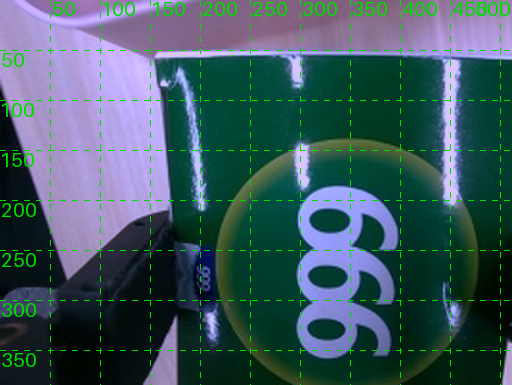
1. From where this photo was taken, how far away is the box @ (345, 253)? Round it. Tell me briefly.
Its depth is about 8 centimetres.
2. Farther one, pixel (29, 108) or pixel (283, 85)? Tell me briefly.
The more distant is pixel (29, 108).
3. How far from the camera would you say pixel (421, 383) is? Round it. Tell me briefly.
8 centimetres, roughly.
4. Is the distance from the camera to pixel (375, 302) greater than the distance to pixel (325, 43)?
no
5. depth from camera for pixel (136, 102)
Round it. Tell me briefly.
Close to 29 centimetres.
